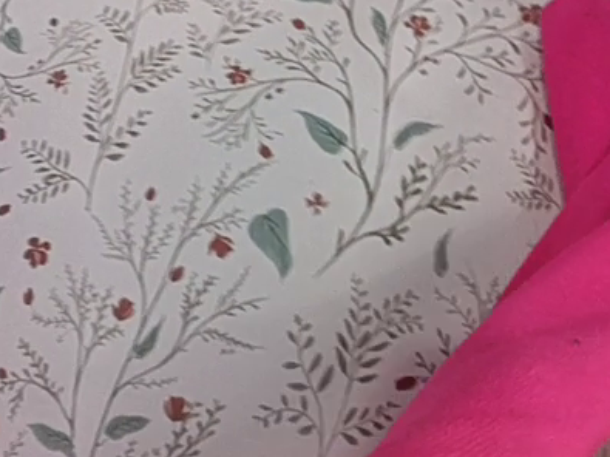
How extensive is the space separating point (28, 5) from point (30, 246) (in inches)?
7.10

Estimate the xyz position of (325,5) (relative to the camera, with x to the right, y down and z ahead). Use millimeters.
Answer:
(10, -131, 291)

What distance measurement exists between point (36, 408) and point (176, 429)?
7.4cm

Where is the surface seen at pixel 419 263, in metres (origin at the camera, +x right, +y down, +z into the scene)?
(0.052, 0.016, 0.237)

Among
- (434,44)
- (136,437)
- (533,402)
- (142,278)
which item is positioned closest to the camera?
(533,402)

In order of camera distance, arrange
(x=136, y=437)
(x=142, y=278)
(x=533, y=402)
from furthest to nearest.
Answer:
(x=142, y=278), (x=136, y=437), (x=533, y=402)

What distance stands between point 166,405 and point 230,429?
0.104 ft

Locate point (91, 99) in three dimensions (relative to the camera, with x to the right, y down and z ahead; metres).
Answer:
(-0.122, -0.073, 0.279)

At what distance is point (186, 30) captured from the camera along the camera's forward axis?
291mm

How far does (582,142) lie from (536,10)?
103mm

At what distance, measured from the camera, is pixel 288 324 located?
231 millimetres

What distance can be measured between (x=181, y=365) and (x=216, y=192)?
0.084 metres

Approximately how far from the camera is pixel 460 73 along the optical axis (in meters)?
0.271

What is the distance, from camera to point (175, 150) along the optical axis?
0.264 metres

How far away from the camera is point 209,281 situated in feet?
0.788

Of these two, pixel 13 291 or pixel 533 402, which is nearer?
pixel 533 402

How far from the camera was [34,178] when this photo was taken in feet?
0.869

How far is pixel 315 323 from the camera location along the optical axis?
0.757ft

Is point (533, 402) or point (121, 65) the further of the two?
point (121, 65)

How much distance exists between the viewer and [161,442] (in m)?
0.217

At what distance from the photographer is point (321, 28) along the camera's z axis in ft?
0.935

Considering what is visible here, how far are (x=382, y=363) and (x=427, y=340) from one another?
0.023m

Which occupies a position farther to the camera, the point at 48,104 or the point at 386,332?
the point at 48,104
